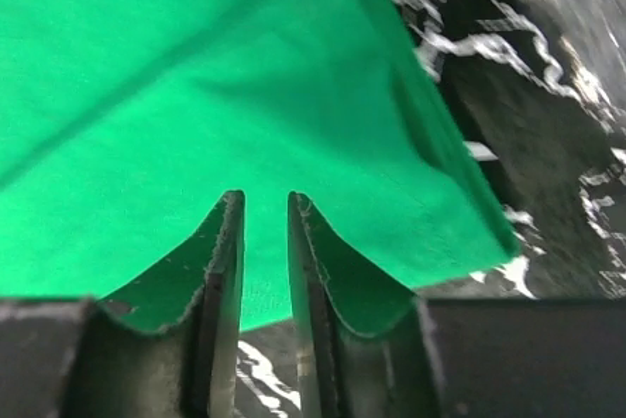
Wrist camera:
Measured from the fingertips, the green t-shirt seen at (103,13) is 8.9 cm away.
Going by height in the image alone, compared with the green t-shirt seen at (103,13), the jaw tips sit lower.
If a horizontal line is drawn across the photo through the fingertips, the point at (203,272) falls below it.
